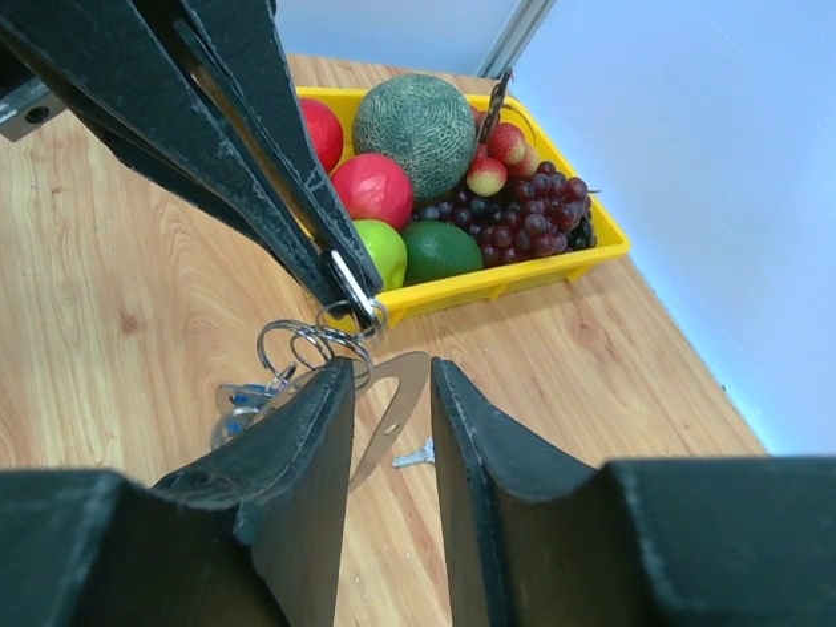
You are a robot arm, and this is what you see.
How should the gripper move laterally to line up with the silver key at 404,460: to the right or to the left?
right
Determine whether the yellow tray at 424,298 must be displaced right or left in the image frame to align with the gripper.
left
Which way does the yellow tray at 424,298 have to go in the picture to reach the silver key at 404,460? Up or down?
down
